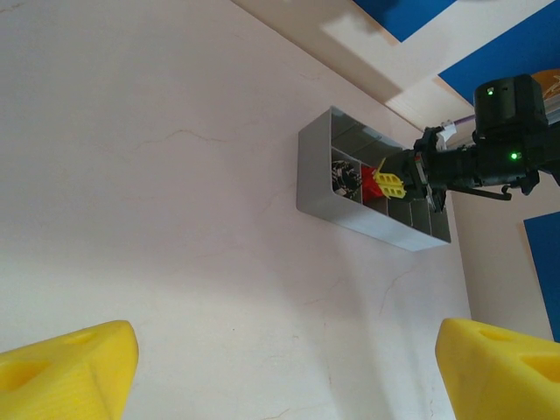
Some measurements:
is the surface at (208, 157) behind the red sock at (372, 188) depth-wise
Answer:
no
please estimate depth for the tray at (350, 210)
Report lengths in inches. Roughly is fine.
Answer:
20 inches
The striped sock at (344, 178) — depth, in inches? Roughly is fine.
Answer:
19 inches
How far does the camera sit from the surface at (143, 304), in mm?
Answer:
357 millimetres
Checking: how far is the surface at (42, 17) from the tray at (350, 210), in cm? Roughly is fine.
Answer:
45 centimetres
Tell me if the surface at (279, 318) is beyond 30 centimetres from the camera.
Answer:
yes
